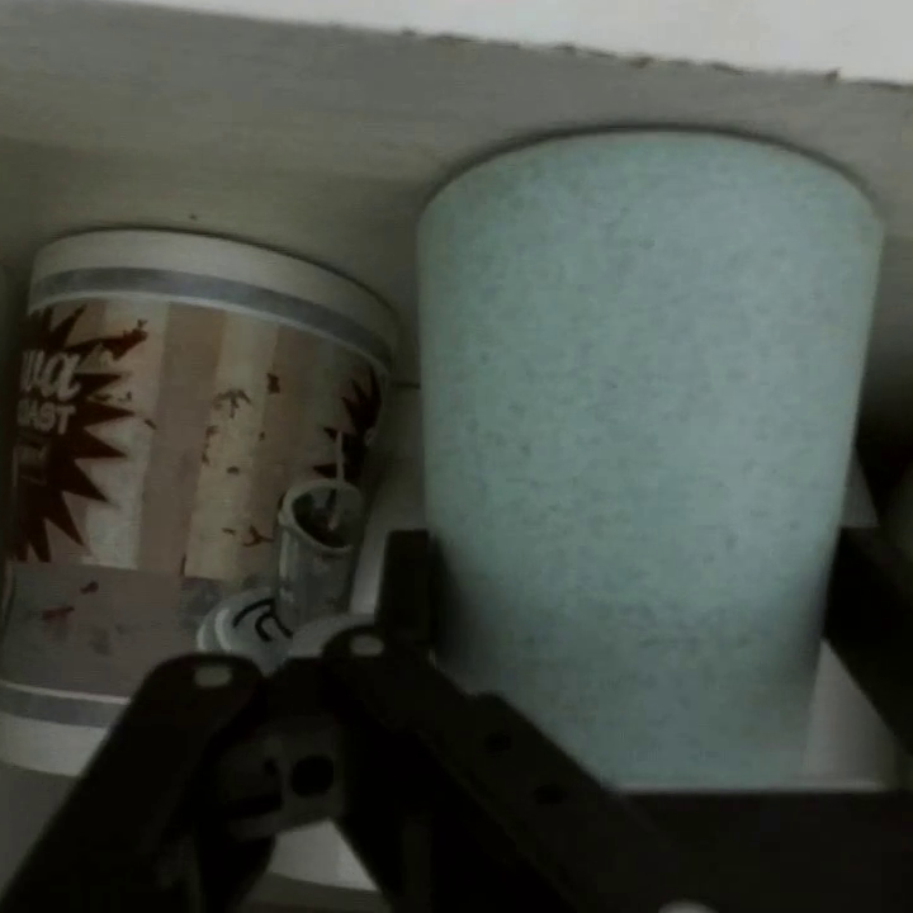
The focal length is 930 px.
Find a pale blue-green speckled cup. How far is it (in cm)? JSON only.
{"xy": [649, 261], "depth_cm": 13.4}
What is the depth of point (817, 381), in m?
0.144
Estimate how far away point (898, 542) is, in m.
0.264
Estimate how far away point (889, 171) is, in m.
0.146
